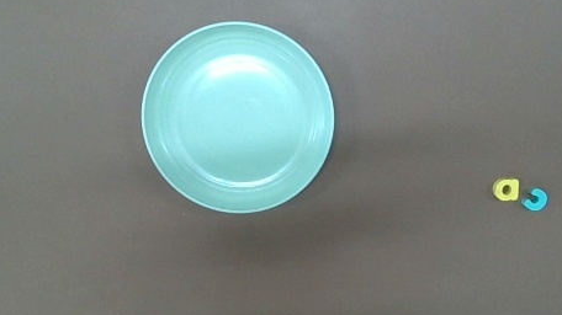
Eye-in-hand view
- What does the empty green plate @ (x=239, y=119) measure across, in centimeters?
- 19.9 cm
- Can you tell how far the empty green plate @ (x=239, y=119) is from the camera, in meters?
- 0.508 m
